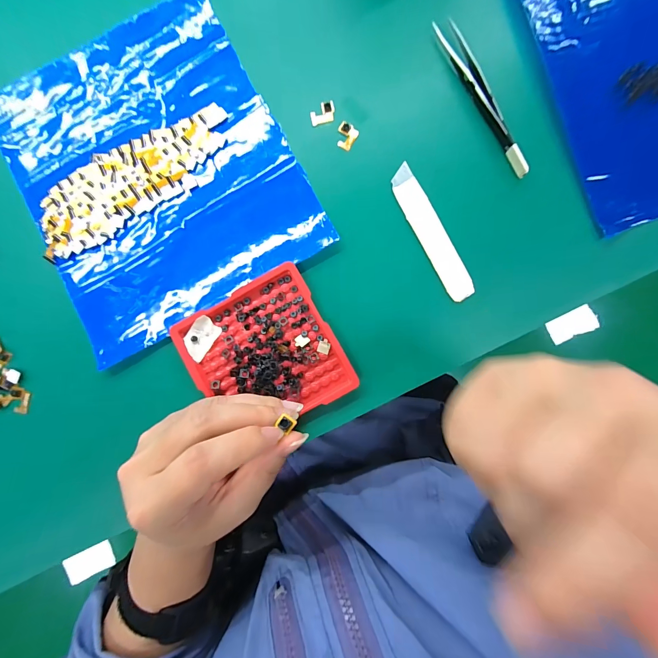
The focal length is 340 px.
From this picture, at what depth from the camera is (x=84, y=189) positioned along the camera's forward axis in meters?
0.25

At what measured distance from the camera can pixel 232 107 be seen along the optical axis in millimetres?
249

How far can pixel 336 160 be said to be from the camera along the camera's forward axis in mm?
247

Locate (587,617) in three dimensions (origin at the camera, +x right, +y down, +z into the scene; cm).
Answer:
(5.5, 6.2, 7.2)

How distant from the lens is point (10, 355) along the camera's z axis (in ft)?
0.81

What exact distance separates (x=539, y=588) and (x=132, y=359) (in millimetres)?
255

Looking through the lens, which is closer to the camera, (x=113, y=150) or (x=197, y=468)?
(x=197, y=468)

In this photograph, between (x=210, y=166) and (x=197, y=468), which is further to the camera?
(x=210, y=166)

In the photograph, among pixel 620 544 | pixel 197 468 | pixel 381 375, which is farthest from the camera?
pixel 381 375

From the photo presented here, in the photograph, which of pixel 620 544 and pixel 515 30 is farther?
pixel 515 30

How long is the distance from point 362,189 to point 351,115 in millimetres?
56

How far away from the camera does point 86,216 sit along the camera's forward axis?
0.25 metres

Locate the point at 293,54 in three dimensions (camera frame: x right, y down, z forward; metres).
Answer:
(-0.026, -0.207, 0.253)

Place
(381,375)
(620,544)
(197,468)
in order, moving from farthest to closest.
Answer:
1. (381,375)
2. (197,468)
3. (620,544)

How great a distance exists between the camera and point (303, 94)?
0.815ft

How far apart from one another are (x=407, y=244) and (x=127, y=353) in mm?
216

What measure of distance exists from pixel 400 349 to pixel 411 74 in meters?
0.20

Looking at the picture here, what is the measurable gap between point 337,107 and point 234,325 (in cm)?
17.7

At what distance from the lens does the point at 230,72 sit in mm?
251

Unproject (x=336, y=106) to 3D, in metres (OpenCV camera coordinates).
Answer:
(0.006, -0.164, 0.246)

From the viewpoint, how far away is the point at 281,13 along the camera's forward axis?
260 mm

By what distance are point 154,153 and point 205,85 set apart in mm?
64

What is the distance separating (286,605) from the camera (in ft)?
0.63
